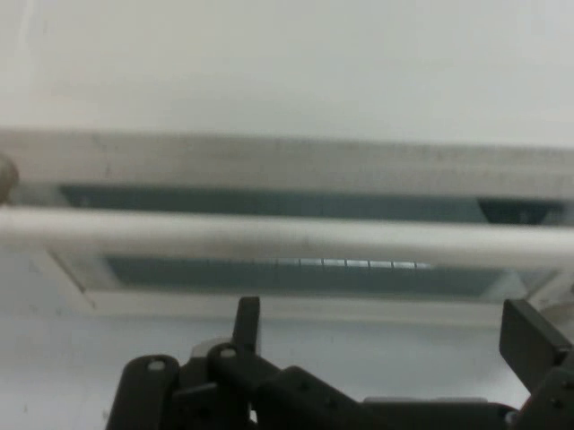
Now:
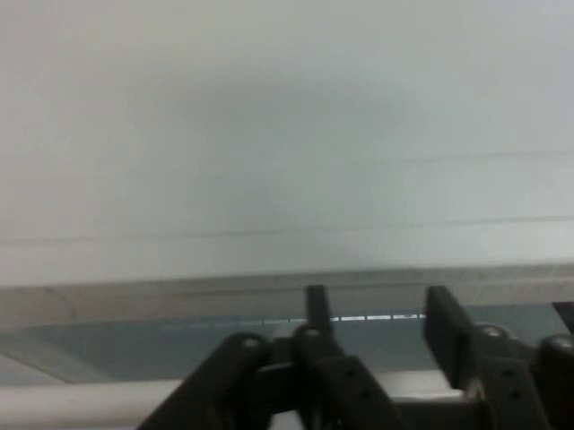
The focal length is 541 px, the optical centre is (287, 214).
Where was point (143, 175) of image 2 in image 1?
[176, 59]
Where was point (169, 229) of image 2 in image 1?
[195, 100]
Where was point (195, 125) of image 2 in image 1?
[221, 27]
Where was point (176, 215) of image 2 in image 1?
[201, 91]
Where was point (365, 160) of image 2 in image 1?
[356, 63]
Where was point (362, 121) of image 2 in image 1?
[357, 35]
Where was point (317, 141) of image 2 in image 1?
[319, 47]
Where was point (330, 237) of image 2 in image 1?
[324, 116]
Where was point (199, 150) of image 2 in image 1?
[223, 45]
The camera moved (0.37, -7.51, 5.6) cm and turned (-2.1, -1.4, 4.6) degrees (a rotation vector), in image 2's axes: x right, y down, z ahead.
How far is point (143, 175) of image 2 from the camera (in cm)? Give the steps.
Same point in image 1: (176, 59)
Lens distortion: small
With the camera's turn undone = (176, 59) rotated by (2.1, 1.4, -4.6) degrees = (176, 47)
Parallax in y = 47 - 175 = -128 px
Pixels from centre = 47 - 214 = -167 px
Depth = (focal length * move down - pixels from centre * move ahead) / parallax = (541 * (-7.51) - (-167) * 5.6) / (-128) = (-4062.91 - (-935.2)) / (-128) = -3127.71 / (-128) = 24.4 cm
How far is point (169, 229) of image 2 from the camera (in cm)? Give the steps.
Same point in image 1: (195, 100)
Lens distortion: small
With the camera's turn undone = (195, 100) rotated by (2.1, 1.4, -4.6) degrees = (198, 87)
Parallax in y = 87 - 229 = -142 px
Pixels from centre = 87 - 214 = -127 px
Depth = (focal length * move down - pixels from centre * move ahead) / parallax = (541 * (-7.51) - (-127) * 5.6) / (-142) = (-4062.91 - (-711.2)) / (-142) = -3351.71 / (-142) = 23.6 cm
